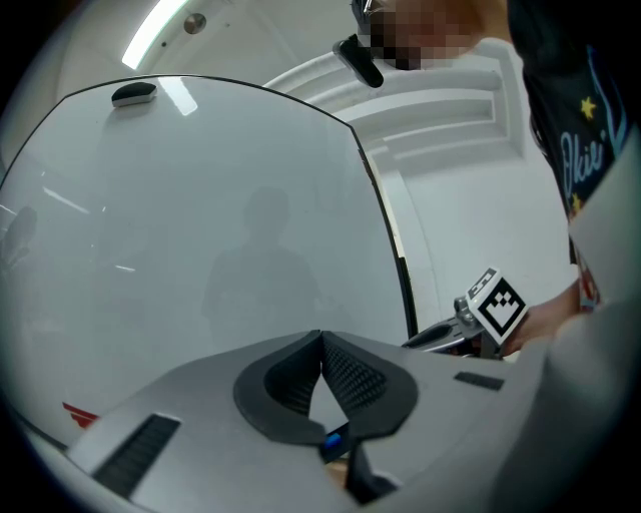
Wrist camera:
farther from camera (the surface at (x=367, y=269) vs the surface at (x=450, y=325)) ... the surface at (x=367, y=269)
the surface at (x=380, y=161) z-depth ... 72.7 cm
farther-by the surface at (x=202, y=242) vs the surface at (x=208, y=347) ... 2.7 cm
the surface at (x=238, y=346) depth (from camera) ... 15.9 cm
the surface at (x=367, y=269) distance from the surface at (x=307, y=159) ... 28.0 cm
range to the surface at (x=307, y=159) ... 31.1 cm
